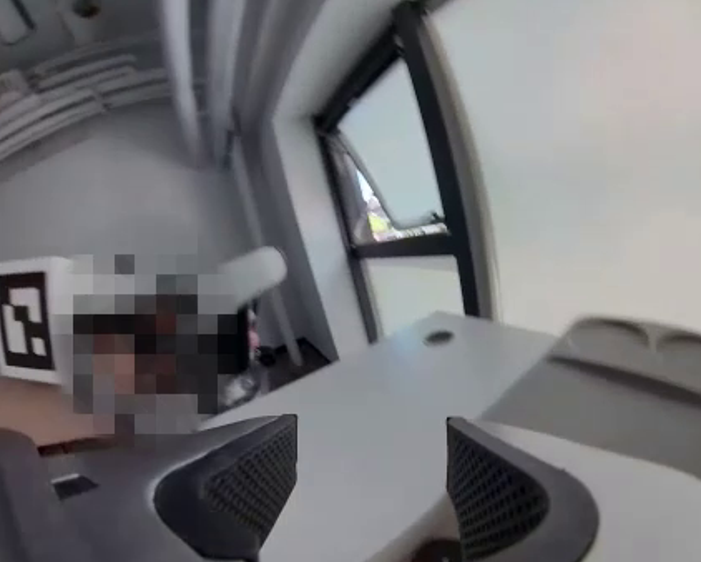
proximity winner the spot at (226, 100) vs the spot at (480, 374):
spot at (480, 374)
the spot at (323, 193) depth from viewpoint (m):
1.5
distance camera to the spot at (417, 293) (m):
1.2
the spot at (166, 183) camera distance (m):
1.9
Euclidean distance the spot at (505, 330) to the spot at (226, 100) (m):
1.7
the spot at (208, 150) camera range (m):
1.9
camera range to the spot at (505, 330) (m):
0.4
real distance the spot at (323, 193) to the spot at (480, 374) (m):
1.4
